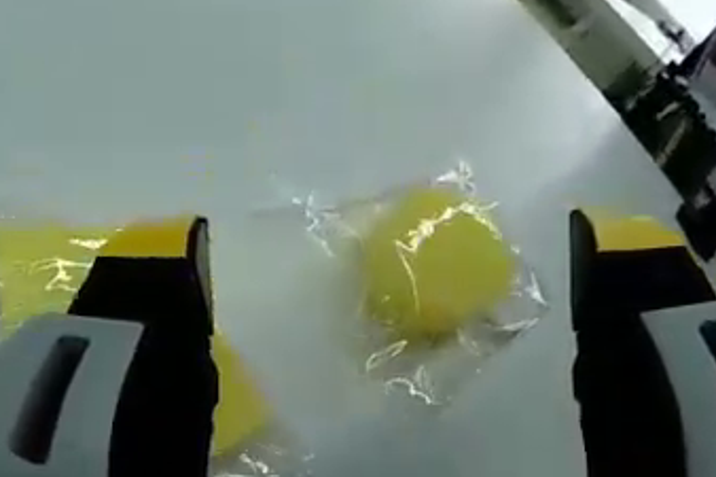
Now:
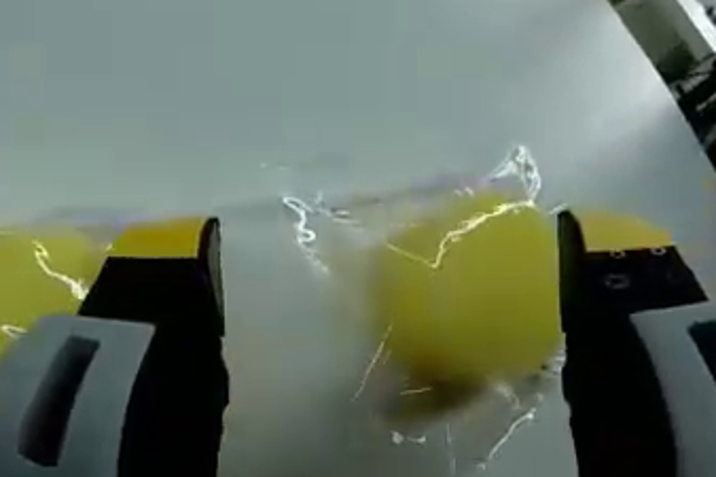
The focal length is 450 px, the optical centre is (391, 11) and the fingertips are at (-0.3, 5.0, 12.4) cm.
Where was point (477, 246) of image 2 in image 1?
[446, 233]
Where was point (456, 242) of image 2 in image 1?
[429, 230]
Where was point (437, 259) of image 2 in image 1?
[414, 244]
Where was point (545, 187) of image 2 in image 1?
[484, 190]
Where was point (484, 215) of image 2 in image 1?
[452, 208]
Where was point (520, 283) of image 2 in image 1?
[481, 260]
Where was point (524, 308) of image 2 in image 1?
[484, 280]
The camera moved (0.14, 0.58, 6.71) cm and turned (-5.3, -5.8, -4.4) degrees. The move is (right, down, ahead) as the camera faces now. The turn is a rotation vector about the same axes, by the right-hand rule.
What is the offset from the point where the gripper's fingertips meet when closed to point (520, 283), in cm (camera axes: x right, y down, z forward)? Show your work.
Match in image 1: (481, 260)
Lens distortion: too large to triangulate
Depth by eye ≈ 13.8 cm
Right of the camera ≈ 4.7 cm
Down from the camera ≈ 9.9 cm
From the fingertips = (right, down, depth) - fingertips = (4.7, 9.9, 13.8) - (-0.3, 5.0, 12.4) = (5.0, 4.9, 1.4) cm
Would the fingertips close on that exact spot? no
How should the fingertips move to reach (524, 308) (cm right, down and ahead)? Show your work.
Match in image 1: (484, 280)
Lens distortion: too large to triangulate
Depth by eye ≈ 13.1 cm
Right of the camera ≈ 4.8 cm
Down from the camera ≈ 10.7 cm
From the fingertips = (right, down, depth) - fingertips = (4.8, 10.7, 13.1) - (-0.3, 5.0, 12.4) = (5.1, 5.7, 0.7) cm
Would the fingertips close on that exact spot? no
